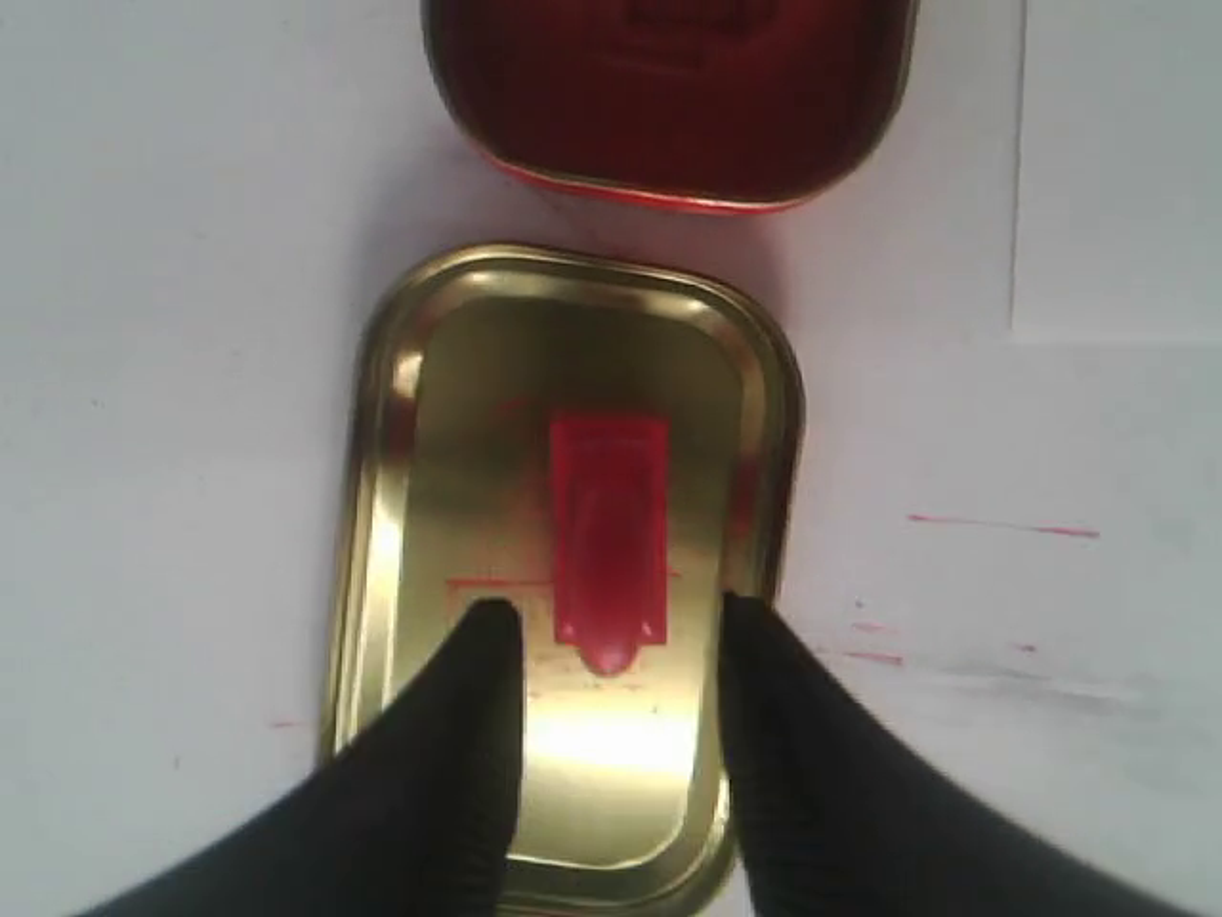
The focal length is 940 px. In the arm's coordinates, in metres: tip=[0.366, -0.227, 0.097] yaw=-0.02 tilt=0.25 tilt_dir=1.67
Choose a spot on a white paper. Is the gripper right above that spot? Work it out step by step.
White paper: pixel (1117, 170)
Spot straight below the gripper: (623, 601)
Offset right in the picture ≈ 0.095 m
Offset up in the picture ≈ 0.072 m
Picture right, in the arm's axes = (cos(yaw), sin(yaw)) = (cos(-0.02), sin(-0.02)) = (1.000, -0.020)
Picture up, in the arm's axes = (-sin(yaw), cos(yaw)) = (0.020, 1.000)
Move = offset right × picture right + offset up × picture up = 0.095 × (1.000, -0.020) + 0.072 × (0.020, 1.000) = (0.096, 0.070) m
New position = tip + move = (0.366, -0.227) + (0.096, 0.070) = (0.462, -0.157) m
Distance to move = √(0.096² + 0.070²) = 0.119 m
Lined up (within 0.02 m)? 0.119 ≥ 0.02, so no
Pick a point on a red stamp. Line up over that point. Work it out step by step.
Red stamp: pixel (611, 541)
Spot straight below the gripper: (623, 601)
Offset right in the picture ≈ -0.002 m
Offset up in the picture ≈ 0.008 m
Picture right, in the arm's axes = (cos(yaw), sin(yaw)) = (cos(-0.02), sin(-0.02)) = (1.000, -0.020)
Picture up, in the arm's axes = (-sin(yaw), cos(yaw)) = (0.020, 1.000)
Move = offset right × picture right + offset up × picture up = -0.002 × (1.000, -0.020) + 0.008 × (0.020, 1.000) = (-0.002, 0.008) m
New position = tip + move = (0.366, -0.227) + (-0.002, 0.008) = (0.364, -0.219) m
Distance to move = √((-0.002)² + 0.008²) = 0.008 m
Lined up before moving (within 0.02 m)? 0.008 < 0.02, so yes
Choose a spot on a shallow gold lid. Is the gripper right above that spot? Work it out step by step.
Shallow gold lid: pixel (449, 404)
Spot straight below the gripper: (623, 601)
Offset right in the picture ≈ -0.036 m
Offset up in the picture ≈ 0.026 m
Picture right, in the arm's axes = (cos(yaw), sin(yaw)) = (cos(-0.02), sin(-0.02)) = (1.000, -0.020)
Picture up, in the arm's axes = (-sin(yaw), cos(yaw)) = (0.020, 1.000)
Move = offset right × picture right + offset up × picture up = -0.036 × (1.000, -0.020) + 0.026 × (0.020, 1.000) = (-0.035, 0.027) m
New position = tip + move = (0.366, -0.227) + (-0.035, 0.027) = (0.331, -0.200) m
Distance to move = √((-0.035)² + 0.027²) = 0.044 m
Lined up (within 0.02 m)? 0.044 ≥ 0.02, so no
